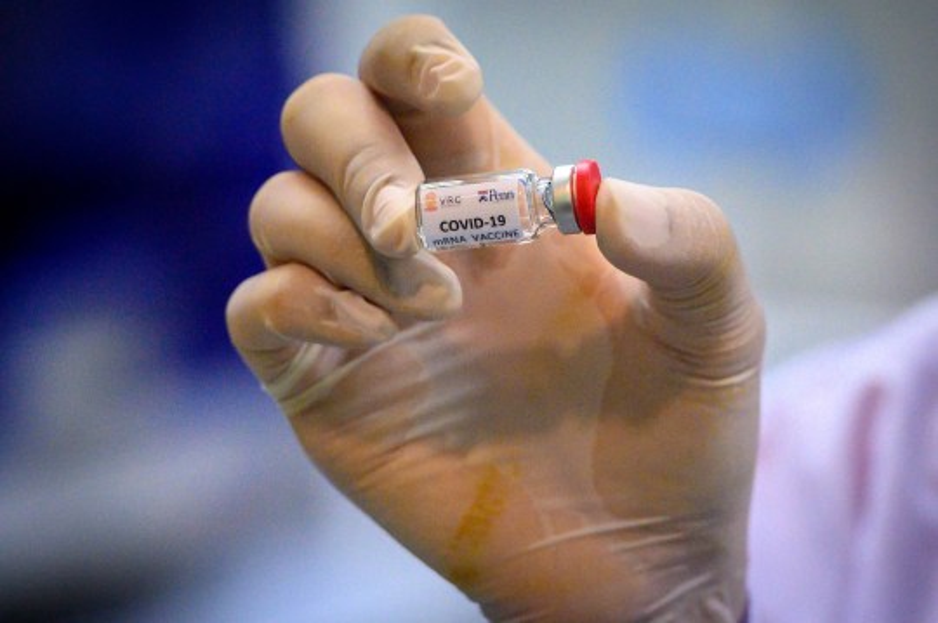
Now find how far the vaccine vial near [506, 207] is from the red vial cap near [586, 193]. 1.7 cm.
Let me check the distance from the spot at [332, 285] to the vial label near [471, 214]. 4.7 cm.
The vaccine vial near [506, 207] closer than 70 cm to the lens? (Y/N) Y.
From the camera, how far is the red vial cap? 31.4 cm.
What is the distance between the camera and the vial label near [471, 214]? 31.9 cm.
